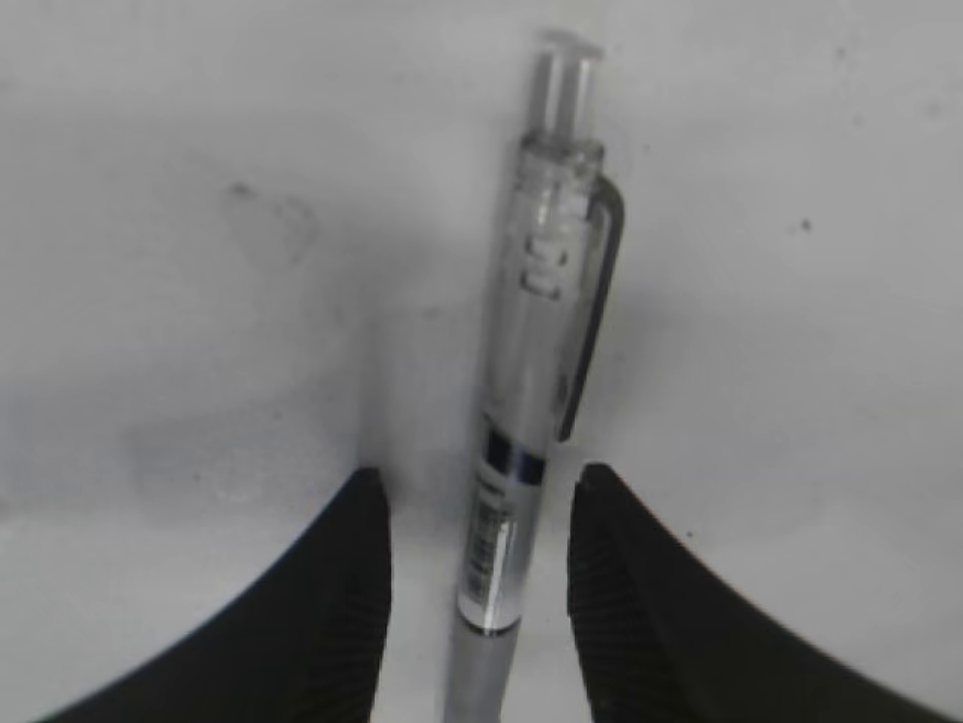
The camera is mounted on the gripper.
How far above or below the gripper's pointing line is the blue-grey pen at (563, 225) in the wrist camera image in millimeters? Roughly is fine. up: 47 mm
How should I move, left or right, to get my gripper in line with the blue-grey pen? right
